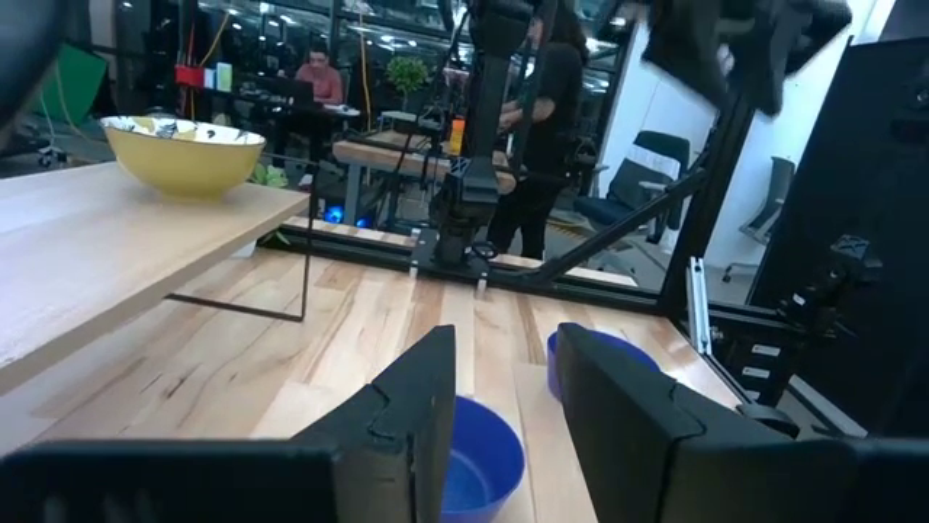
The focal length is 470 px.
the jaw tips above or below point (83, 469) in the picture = above
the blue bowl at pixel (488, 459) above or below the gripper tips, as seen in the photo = below
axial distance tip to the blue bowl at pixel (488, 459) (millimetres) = 195
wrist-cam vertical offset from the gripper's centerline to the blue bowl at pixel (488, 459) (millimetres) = down by 210
